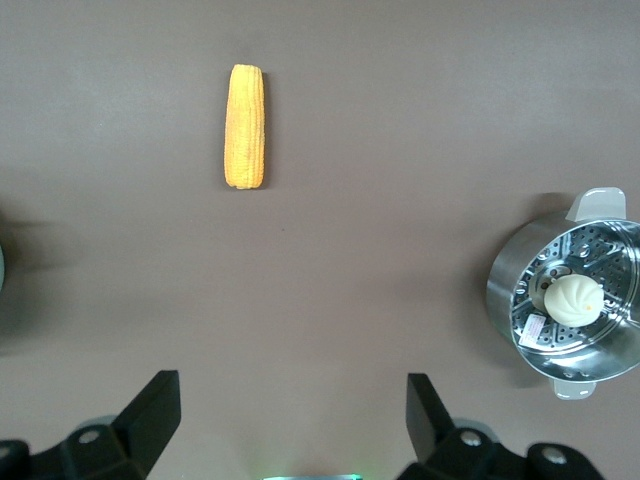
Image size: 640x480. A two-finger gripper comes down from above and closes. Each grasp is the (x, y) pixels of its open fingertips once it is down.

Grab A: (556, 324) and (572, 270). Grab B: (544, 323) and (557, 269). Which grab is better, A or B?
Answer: A

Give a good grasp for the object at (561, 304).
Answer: [[551, 321], [588, 273]]

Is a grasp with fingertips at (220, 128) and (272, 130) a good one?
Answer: Yes

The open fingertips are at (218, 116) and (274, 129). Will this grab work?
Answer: Yes

